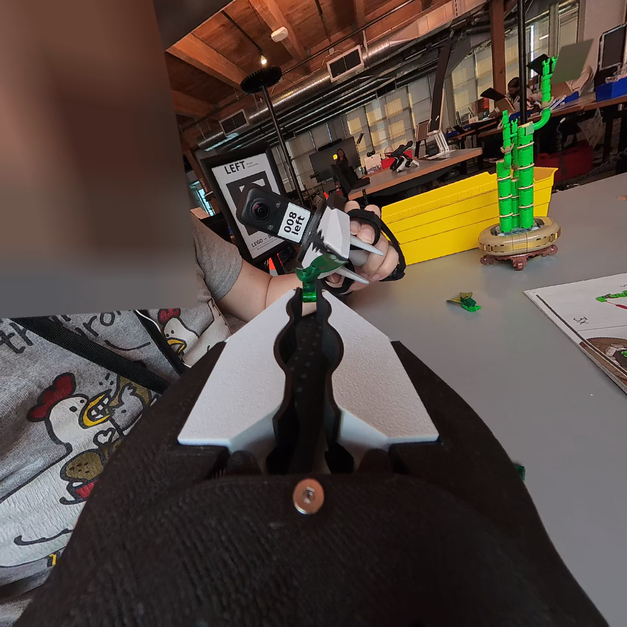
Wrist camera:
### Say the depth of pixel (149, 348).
Somewhere near 10.6 inches.

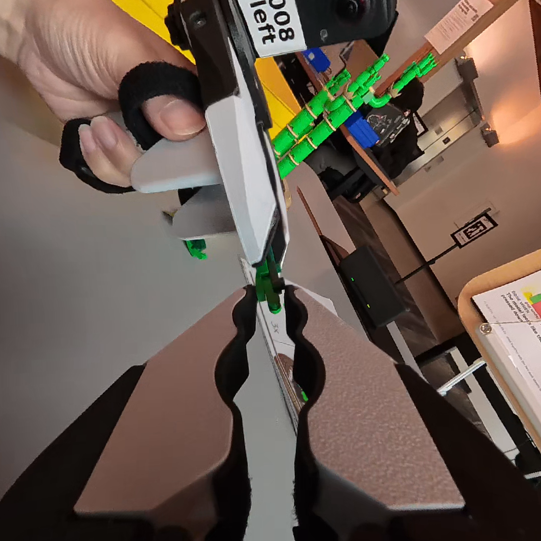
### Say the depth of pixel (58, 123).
Somewhere near 12.3 inches.

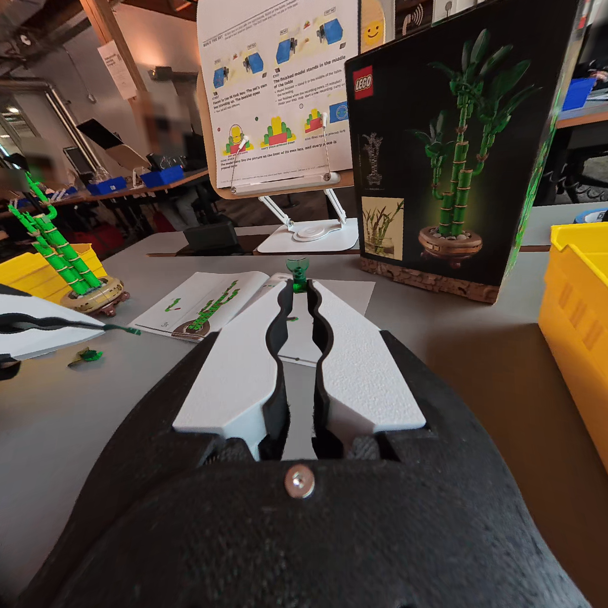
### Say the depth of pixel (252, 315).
Somewhere near 4.1 inches.

